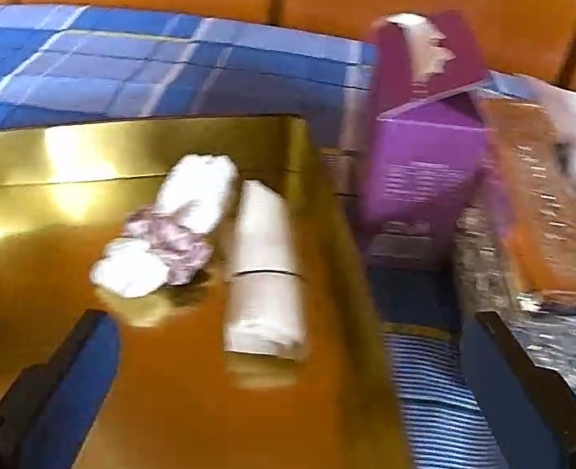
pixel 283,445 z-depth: 9.4 in.
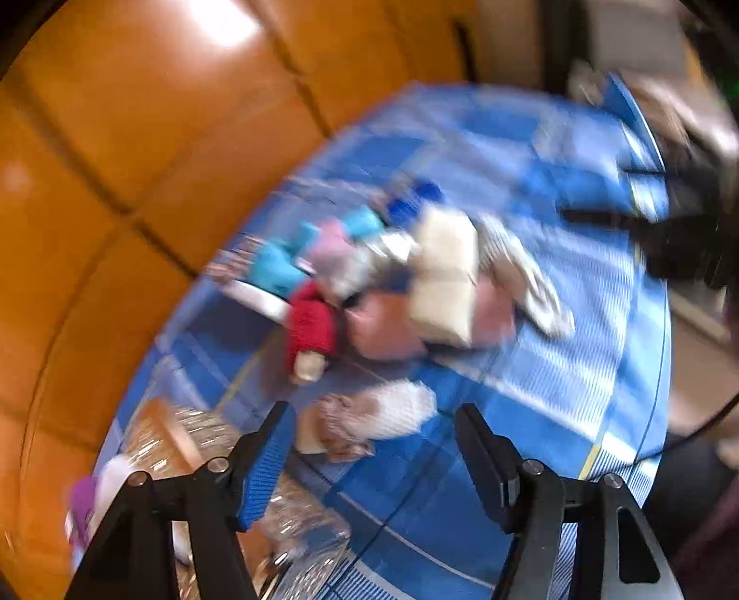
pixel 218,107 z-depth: 13.9 in.
